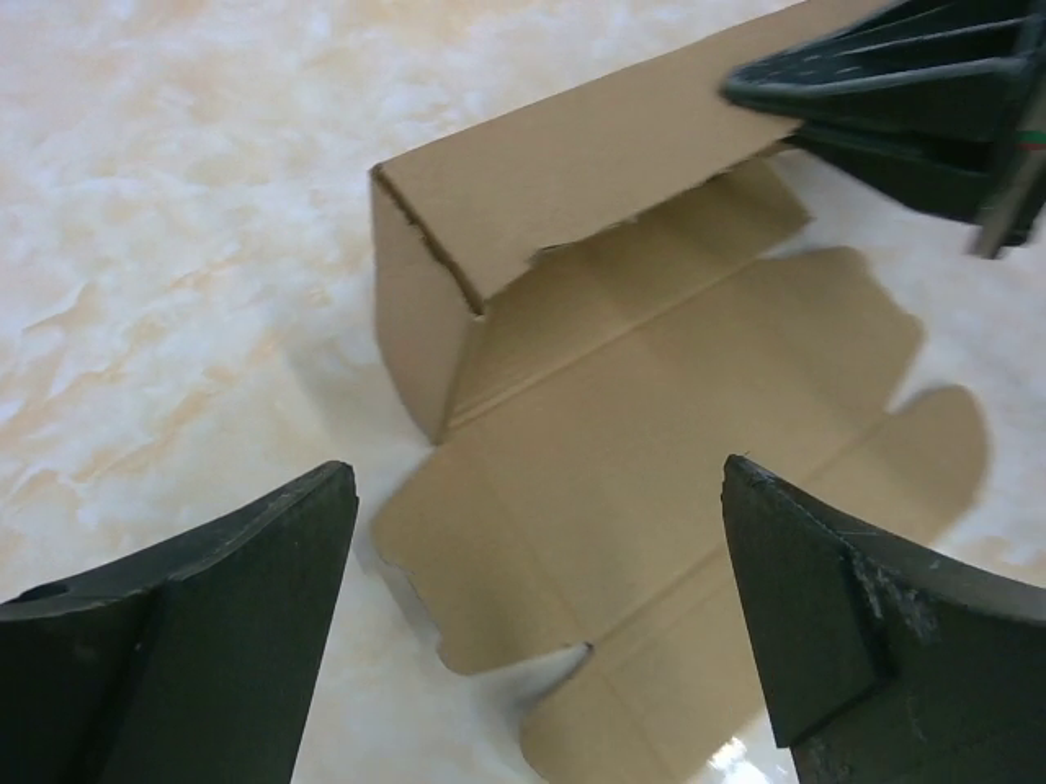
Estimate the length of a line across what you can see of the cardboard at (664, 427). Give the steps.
Actual size ≈ 21.5 cm
Opposite edges: (580, 87), (739, 726)
Size in the image = √((739 - 580)² + (726 - 87)²) = 658 px
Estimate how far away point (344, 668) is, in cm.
19.9
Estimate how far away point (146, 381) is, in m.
0.222
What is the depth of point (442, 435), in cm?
22.6
